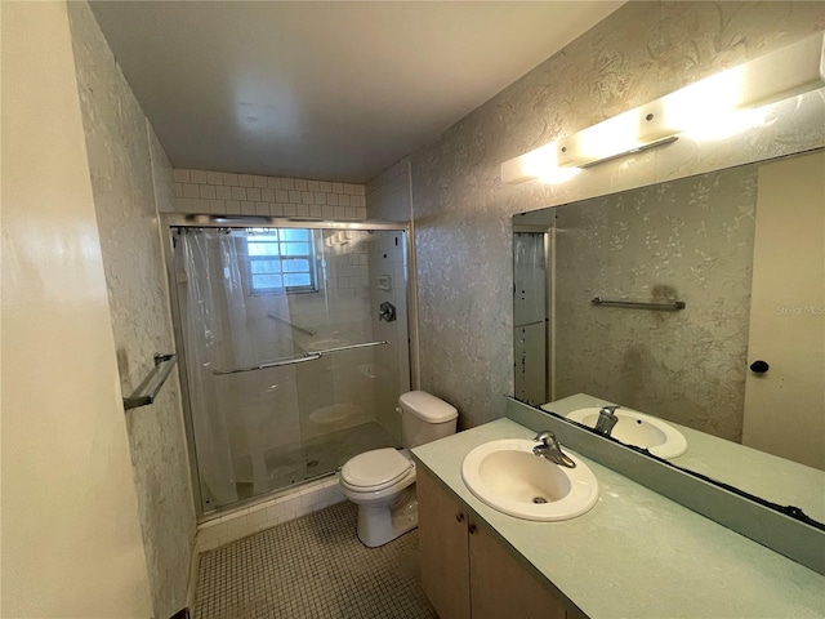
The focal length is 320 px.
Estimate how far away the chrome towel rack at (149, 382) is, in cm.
110.2
